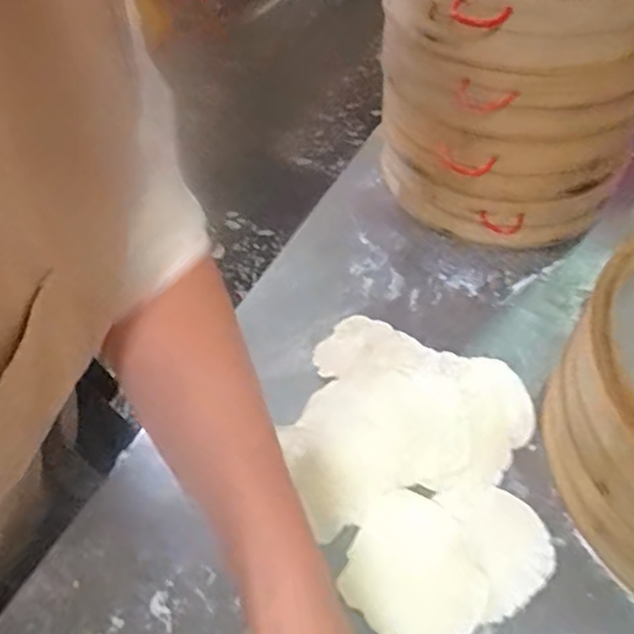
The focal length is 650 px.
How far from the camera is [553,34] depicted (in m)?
0.41

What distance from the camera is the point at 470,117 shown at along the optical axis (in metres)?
0.47

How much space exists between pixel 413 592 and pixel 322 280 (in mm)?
250

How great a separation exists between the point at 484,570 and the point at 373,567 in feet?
0.21

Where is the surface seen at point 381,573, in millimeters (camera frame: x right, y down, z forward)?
(38, 151, 427)

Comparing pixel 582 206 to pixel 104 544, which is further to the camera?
pixel 582 206

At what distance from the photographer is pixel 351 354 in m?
0.52

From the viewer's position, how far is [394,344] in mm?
522

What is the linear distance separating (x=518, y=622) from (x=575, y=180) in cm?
31.1

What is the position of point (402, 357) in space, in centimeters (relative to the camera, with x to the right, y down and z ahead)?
(6.5, 2.7, 51.2)

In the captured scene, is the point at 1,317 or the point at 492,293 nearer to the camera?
the point at 1,317

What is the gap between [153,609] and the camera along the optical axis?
1.368 feet

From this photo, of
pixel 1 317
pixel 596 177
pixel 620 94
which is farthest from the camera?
pixel 596 177

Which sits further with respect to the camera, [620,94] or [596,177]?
[596,177]

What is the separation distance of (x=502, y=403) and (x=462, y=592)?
12.7 cm

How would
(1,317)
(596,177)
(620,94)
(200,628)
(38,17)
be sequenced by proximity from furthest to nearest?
(596,177) → (620,94) → (200,628) → (1,317) → (38,17)

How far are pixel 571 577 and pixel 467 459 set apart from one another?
0.09 meters

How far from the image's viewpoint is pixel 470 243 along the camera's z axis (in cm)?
58.0

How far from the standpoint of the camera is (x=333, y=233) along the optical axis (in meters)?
0.60

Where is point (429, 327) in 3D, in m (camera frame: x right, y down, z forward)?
(0.089, 0.005, 0.532)

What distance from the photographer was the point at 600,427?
375 mm

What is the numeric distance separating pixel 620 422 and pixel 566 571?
0.399 feet

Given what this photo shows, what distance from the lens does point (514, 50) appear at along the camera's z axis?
0.42m
